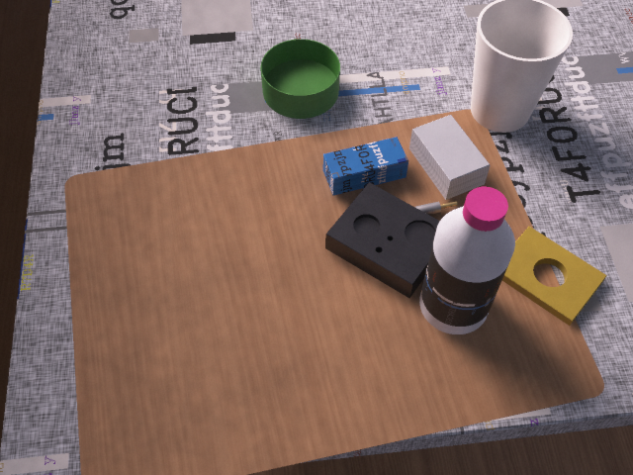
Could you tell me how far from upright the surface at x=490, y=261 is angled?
Around 30°.
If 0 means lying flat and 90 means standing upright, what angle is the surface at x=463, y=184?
Around 90°.
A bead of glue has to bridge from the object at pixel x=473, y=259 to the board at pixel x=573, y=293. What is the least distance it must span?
Around 17 mm.
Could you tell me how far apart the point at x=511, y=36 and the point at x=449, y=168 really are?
Around 157 mm.
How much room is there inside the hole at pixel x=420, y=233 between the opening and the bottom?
Around 3 mm.
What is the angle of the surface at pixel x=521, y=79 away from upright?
Around 7°.
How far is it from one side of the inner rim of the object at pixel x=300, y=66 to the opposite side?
Around 79 mm.
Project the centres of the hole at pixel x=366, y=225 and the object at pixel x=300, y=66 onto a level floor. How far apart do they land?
Around 198 mm.
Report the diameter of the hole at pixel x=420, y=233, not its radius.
Around 28 mm.
